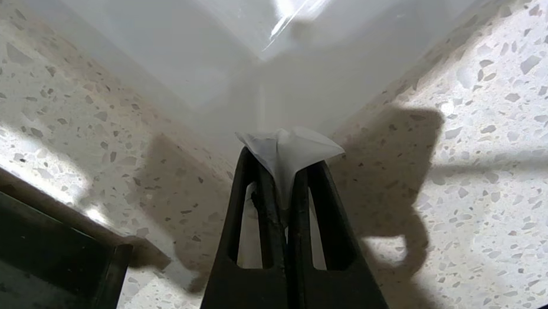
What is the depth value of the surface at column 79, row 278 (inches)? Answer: 4.7
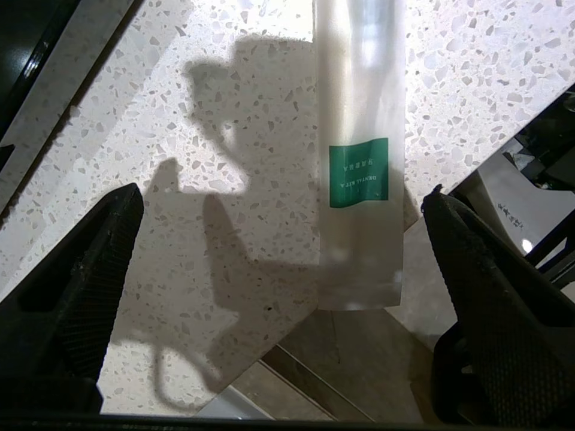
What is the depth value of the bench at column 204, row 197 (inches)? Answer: 7.4
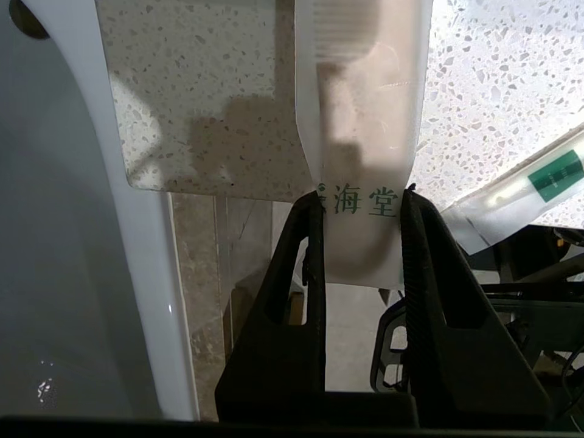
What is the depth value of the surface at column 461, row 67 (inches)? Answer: 8.2
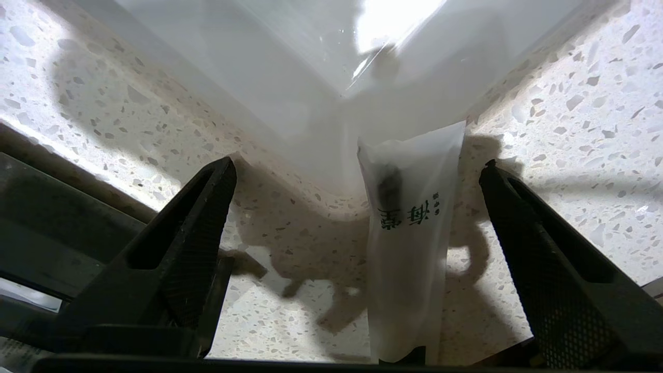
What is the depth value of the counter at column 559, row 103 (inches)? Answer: 4.5
